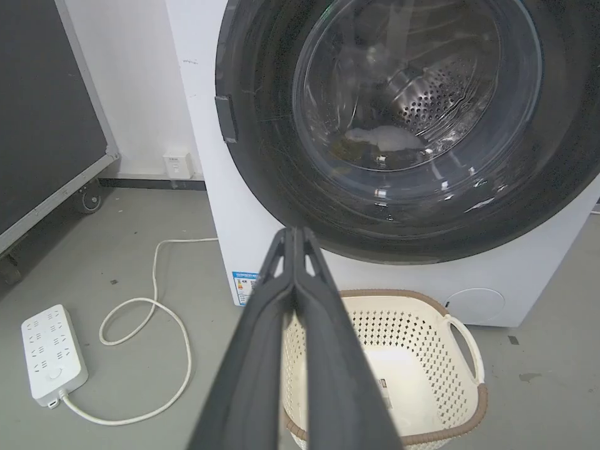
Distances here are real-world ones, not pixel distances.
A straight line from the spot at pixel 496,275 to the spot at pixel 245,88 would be 20.8 inches long.
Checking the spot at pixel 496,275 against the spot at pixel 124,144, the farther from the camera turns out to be the spot at pixel 124,144.
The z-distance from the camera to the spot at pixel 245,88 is 15.3 inches.
